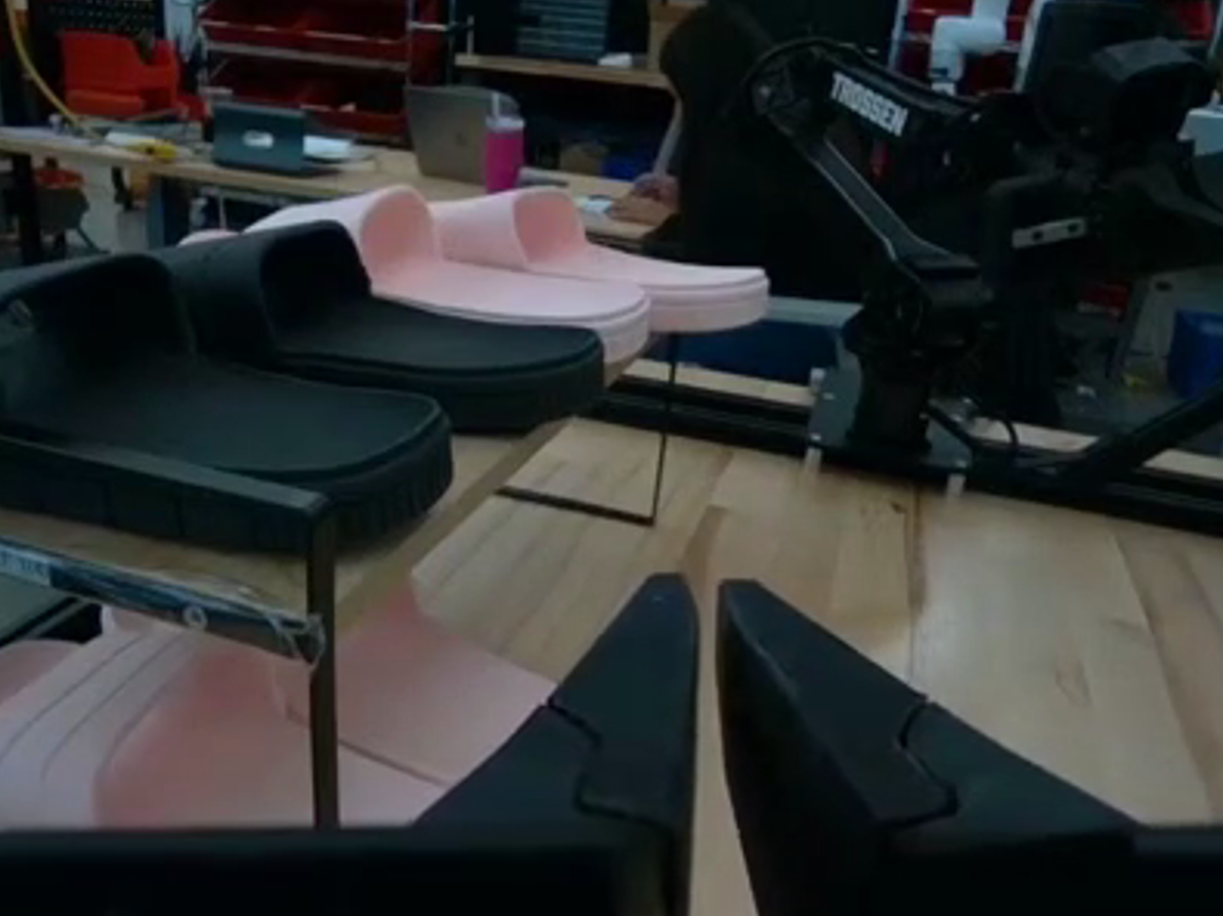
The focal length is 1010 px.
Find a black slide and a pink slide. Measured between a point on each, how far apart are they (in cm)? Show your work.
Black slide: at (289, 320), depth ≈ 39.4 cm
Pink slide: at (503, 230), depth ≈ 54.5 cm
Offset in the image plane ≈ 9.6 cm
Depth offset = 54.5 - 39.4 = 15.1 cm
Straight-line distance = √(offset in the image plane² + depth offset²) = √(9.6² + 15.1²) = 17.9 cm
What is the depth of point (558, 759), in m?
0.066
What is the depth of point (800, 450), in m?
0.806
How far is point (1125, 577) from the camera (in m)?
0.660
